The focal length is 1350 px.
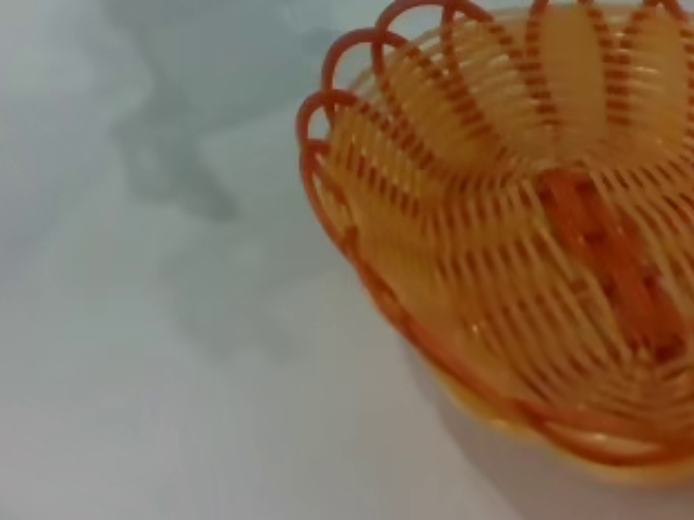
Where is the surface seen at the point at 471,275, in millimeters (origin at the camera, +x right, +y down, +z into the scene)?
(33, 4, 358)

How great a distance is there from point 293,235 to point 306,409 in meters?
0.072

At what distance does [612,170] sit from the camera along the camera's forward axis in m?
0.379

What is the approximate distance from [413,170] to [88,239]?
0.102 m

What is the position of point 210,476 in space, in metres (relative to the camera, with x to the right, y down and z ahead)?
(-0.032, 0.051, 0.326)

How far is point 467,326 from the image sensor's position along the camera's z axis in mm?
344

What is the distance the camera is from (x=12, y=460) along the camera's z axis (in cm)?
34.1

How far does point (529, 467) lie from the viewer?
1.026ft

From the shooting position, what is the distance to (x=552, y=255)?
35.9 centimetres

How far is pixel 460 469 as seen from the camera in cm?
31.5

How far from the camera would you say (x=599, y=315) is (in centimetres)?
33.9

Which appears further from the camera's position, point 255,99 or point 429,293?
point 255,99

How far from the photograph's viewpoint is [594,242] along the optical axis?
361 millimetres

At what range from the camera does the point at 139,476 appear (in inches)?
12.99

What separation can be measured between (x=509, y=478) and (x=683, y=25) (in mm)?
146

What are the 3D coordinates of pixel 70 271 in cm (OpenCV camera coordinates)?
(-8.0, 0.3, 39.8)

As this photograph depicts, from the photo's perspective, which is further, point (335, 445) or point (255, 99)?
point (255, 99)

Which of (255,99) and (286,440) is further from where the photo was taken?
(255,99)

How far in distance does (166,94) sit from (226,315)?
0.123m

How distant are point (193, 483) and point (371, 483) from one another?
4.3 centimetres

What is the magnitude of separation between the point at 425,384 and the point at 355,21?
0.193 m
